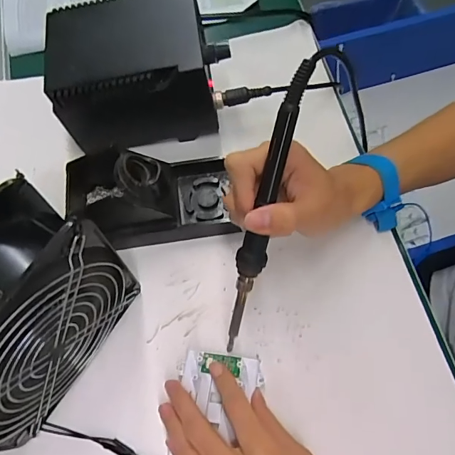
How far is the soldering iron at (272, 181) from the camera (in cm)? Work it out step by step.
Opposite edges: (339, 50), (227, 351)
Physical size across the line of sight ≈ 22.7 cm
Size in the image = √((339 - 227)² + (351 - 50)²) = 321 px
Focal length ≈ 400 px
Distance = focal length × physical size / size in the image = 400 × 22.7 / 321 = 28.3 cm
